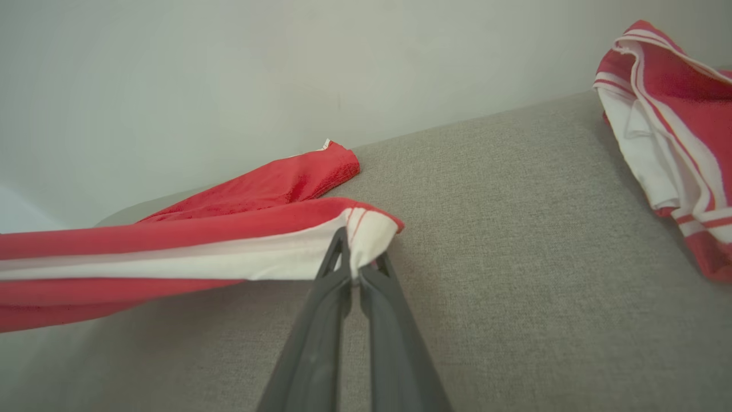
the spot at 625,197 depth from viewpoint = 17.3 cm
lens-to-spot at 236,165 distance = 60.9 cm
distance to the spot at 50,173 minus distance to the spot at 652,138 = 56.6 cm
